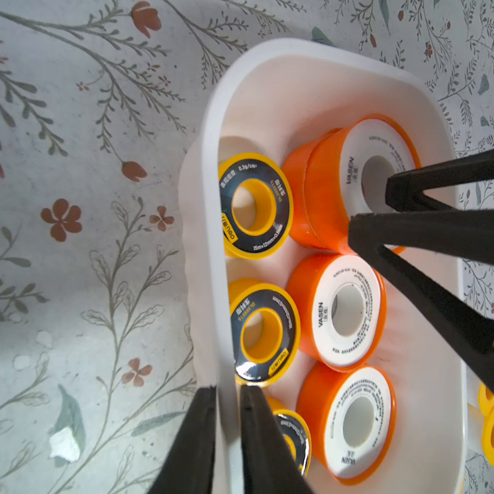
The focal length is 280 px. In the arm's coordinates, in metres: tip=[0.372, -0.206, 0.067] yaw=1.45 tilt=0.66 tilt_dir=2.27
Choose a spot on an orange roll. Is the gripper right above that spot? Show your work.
Orange roll: pixel (346, 405)
Going straight down, the gripper lands at: (236, 401)
Error right in the picture ≈ 0.096 m
Error up in the picture ≈ -0.044 m
Picture right, in the arm's axes = (cos(yaw), sin(yaw)) = (cos(1.45), sin(1.45)) = (0.121, 0.993)
Picture up, in the arm's axes = (-sin(yaw), cos(yaw)) = (-0.993, 0.121)
Move = error right × picture right + error up × picture up = 0.096 × (0.121, 0.993) + (-0.044) × (-0.993, 0.121) = (0.055, 0.090) m
Goal = tip + move = (0.372, -0.206) + (0.055, 0.090) = (0.427, -0.116) m
Distance to move = √(0.055² + 0.090²) = 0.105 m
Lined up (within 0.02 m)? 0.105 ≥ 0.02, so no
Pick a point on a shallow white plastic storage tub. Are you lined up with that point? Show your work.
Shallow white plastic storage tub: pixel (297, 88)
Going straight down, the gripper lands at: (236, 401)
Error right in the picture ≈ 0.046 m
Error up in the picture ≈ 0.122 m
Picture right, in the arm's axes = (cos(yaw), sin(yaw)) = (cos(1.45), sin(1.45)) = (0.121, 0.993)
Picture up, in the arm's axes = (-sin(yaw), cos(yaw)) = (-0.993, 0.121)
Move = error right × picture right + error up × picture up = 0.046 × (0.121, 0.993) + 0.122 × (-0.993, 0.121) = (-0.116, 0.060) m
Goal = tip + move = (0.372, -0.206) + (-0.116, 0.060) = (0.256, -0.146) m
Distance to move = √((-0.116)² + 0.060²) = 0.131 m
Lined up (within 0.02 m)? 0.131 ≥ 0.02, so no
